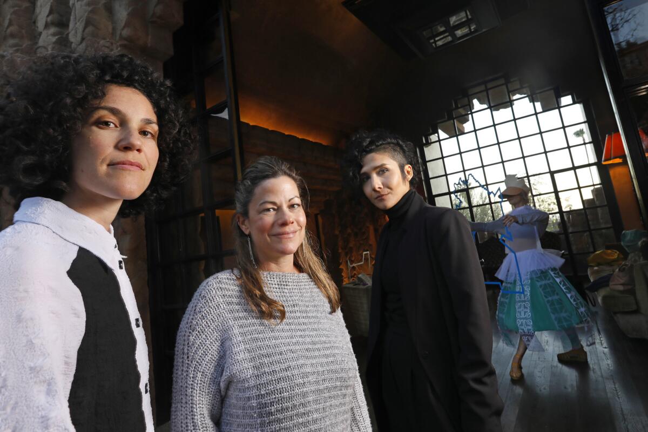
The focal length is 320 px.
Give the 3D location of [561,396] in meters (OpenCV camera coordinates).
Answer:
(1.90, 1.44, 2.58)

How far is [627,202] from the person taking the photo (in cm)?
647

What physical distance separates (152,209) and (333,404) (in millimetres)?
894

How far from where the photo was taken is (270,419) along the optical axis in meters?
0.94

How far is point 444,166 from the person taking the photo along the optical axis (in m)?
8.31

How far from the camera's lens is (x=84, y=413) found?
0.55 meters

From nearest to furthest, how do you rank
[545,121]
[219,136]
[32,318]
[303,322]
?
[32,318]
[303,322]
[219,136]
[545,121]

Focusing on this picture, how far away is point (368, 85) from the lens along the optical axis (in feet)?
24.1

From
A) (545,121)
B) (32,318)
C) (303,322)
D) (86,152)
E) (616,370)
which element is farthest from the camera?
(545,121)

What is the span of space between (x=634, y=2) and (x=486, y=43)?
6354 mm

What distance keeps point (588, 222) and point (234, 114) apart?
7909 millimetres

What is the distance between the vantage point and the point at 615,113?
1.97 meters

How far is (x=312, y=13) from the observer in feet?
17.0

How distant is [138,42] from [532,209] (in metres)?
3.72

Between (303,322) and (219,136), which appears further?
(219,136)

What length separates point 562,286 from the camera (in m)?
3.03

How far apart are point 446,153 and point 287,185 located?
7979mm

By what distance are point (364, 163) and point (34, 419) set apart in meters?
1.44

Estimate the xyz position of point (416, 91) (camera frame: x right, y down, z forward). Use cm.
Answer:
(236, -317, 821)

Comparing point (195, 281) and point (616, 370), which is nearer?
point (195, 281)

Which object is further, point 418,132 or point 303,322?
point 418,132

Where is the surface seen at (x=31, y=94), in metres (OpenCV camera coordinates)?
(-0.67, -0.28, 0.73)

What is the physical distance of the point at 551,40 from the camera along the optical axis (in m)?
6.80
